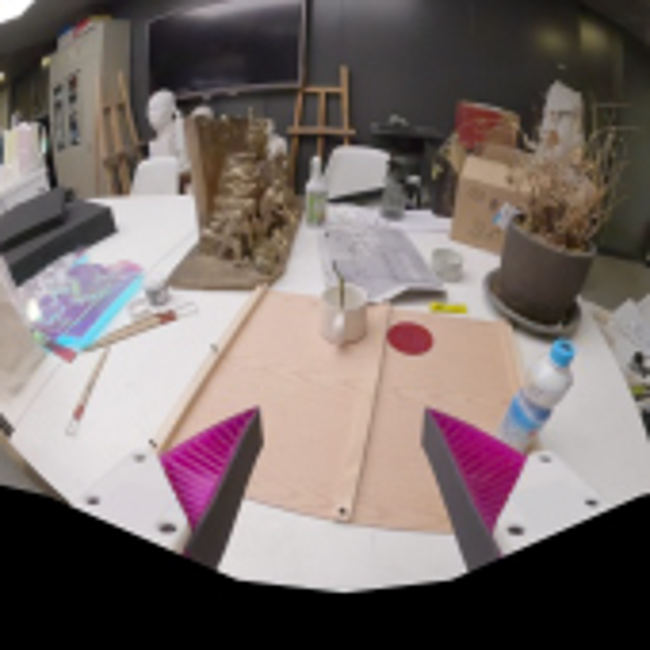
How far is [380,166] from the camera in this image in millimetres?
1764

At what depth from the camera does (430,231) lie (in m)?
1.041

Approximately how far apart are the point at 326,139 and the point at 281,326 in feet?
7.263

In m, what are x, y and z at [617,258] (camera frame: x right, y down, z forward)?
(3.301, -0.648, 2.610)

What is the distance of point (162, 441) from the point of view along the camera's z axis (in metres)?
0.432

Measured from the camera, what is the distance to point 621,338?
3.268 feet

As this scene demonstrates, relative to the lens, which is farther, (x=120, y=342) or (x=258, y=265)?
(x=258, y=265)

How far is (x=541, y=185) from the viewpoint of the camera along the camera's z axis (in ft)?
1.877

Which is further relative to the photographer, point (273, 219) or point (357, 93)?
point (357, 93)

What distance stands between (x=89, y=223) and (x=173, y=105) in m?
1.706

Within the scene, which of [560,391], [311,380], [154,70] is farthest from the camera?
[154,70]

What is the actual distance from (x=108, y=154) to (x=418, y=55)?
266.8 centimetres

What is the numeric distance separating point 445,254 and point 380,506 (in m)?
0.652

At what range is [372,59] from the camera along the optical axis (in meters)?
1.861

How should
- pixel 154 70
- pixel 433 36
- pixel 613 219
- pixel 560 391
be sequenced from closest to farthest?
pixel 560 391
pixel 433 36
pixel 154 70
pixel 613 219

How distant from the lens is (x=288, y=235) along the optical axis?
91.1 cm

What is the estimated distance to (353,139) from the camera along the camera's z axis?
2.296 metres

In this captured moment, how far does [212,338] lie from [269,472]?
1.012ft

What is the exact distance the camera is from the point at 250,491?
0.398 metres

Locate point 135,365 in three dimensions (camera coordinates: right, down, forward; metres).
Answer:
(-0.364, 0.086, 0.566)

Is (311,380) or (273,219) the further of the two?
(273,219)

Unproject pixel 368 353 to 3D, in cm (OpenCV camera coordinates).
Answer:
(7.9, 5.3, 60.6)

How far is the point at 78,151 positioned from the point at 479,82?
3.480 m
